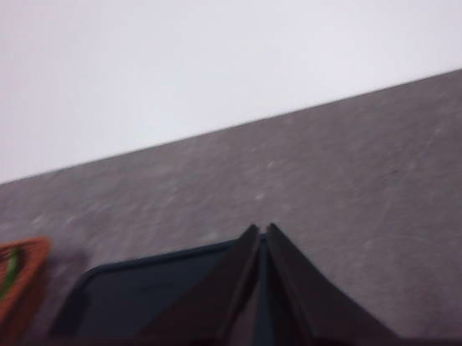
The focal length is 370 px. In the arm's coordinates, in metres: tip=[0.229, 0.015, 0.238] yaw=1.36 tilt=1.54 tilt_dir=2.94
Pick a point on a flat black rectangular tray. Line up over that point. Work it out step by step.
Flat black rectangular tray: pixel (147, 300)
Where the gripper would land: below the picture
Error right in the picture ≈ -0.196 m
Error up in the picture ≈ 0.213 m
Picture right, in the arm's axes = (cos(yaw), sin(yaw)) = (cos(1.36), sin(1.36)) = (0.209, 0.978)
Picture up, in the arm's axes = (-sin(yaw), cos(yaw)) = (-0.978, 0.209)
Move = error right × picture right + error up × picture up = -0.196 × (0.209, 0.978) + 0.213 × (-0.978, 0.209) = (-0.249, -0.147) m
New position = tip + move = (0.229, 0.015) + (-0.249, -0.147) = (-0.020, -0.132) m
Length of the move = √((-0.249)² + (-0.147)²) = 0.289 m
Lined up to begin with (within 0.02 m)? 0.289 ≥ 0.02, so no
